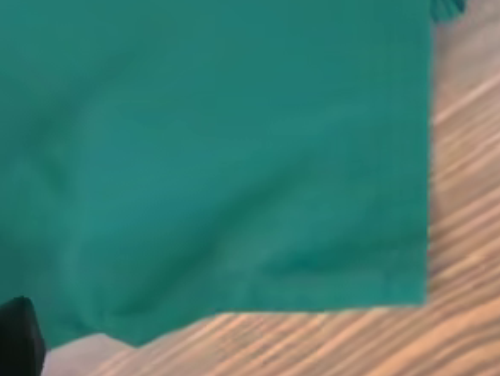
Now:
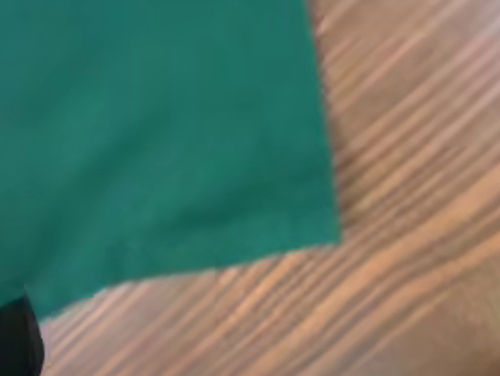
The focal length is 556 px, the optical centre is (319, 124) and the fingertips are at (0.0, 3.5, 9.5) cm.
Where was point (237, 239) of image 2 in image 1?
[333, 288]
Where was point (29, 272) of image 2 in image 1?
[150, 295]
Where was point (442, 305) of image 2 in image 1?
out of view
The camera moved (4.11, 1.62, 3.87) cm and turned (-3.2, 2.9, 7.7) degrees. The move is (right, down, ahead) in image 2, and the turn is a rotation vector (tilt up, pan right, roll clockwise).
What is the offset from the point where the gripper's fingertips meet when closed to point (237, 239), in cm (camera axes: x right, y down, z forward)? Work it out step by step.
In image 1: (333, 288)
Lens distortion: small
Without the rotation = (333, 288) rotated by (3.2, -2.9, -7.7) degrees = (324, 253)
Shift in x = 324 - 237 = 87 px
Pixels from centre = 324 - 319 = 5 px
Depth = (focal length · move right - pixels from centre · move ahead) / shift = (556 · 4.11 - 5 · 3.87) / 87 = (2285.16 - 19.35) / 87 = 2265.81 / 87 = 26.0 cm
Right of the camera = (x - centre x) · depth / focal length = (237 - 319) · 26.0 / 556 = -3.8 cm
Down from the camera = (y - centre y) · depth / focal length = (239 - 124) · 26.0 / 556 = 5.4 cm
Offset = (right, down, depth) - fingertips = (-3.8, 5.4, 26.0) - (0.0, 3.5, 9.5) = (-3.8, 1.9, 16.5) cm
Between the fingers? no
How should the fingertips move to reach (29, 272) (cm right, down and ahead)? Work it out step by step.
In image 1: (150, 295)
Lens distortion: small
Without the rotation = (150, 295) rotated by (3.2, -2.9, -7.7) degrees = (144, 287)
Shift in x = 144 - 29 = 115 px
Pixels from centre = 144 - 319 = -175 px
Depth = (focal length · move right - pixels from centre · move ahead) / shift = (556 · 4.11 - (-175) · 3.87) / 115 = (2285.16 - (-677.25)) / 115 = 2962.41 / 115 = 25.8 cm
Right of the camera = (x - centre x) · depth / focal length = (29 - 319) · 25.8 / 556 = -13.5 cm
Down from the camera = (y - centre y) · depth / focal length = (272 - 124) · 25.8 / 556 = 6.9 cm
Offset = (right, down, depth) - fingertips = (-13.5, 6.9, 25.8) - (0.0, 3.5, 9.5) = (-13.5, 3.4, 16.3) cm
Between the fingers? no
